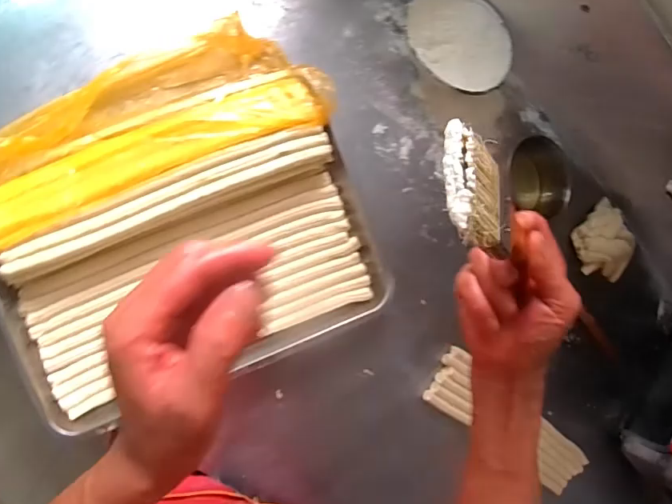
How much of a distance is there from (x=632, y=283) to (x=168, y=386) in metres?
1.020

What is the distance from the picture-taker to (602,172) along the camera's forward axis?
0.838 meters

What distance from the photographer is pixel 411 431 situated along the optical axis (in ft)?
2.320

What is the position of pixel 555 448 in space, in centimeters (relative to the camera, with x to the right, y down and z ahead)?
(41.0, 36.3, 79.8)

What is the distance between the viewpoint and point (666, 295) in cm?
90.8

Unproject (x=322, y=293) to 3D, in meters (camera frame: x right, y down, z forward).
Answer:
(-0.018, 0.053, 0.640)

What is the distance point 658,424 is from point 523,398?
2.785ft

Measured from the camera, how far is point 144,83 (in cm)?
57.8

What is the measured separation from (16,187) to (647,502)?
4.660 feet

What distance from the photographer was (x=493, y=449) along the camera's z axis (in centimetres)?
36.4

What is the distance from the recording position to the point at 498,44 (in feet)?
2.214

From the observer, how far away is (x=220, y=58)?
0.606 metres

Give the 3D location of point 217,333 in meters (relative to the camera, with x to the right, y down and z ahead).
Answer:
(-0.052, 0.035, 0.208)

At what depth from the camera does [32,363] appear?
0.515 meters

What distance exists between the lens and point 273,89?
58.1cm

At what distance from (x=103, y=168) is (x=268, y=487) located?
1.606 feet
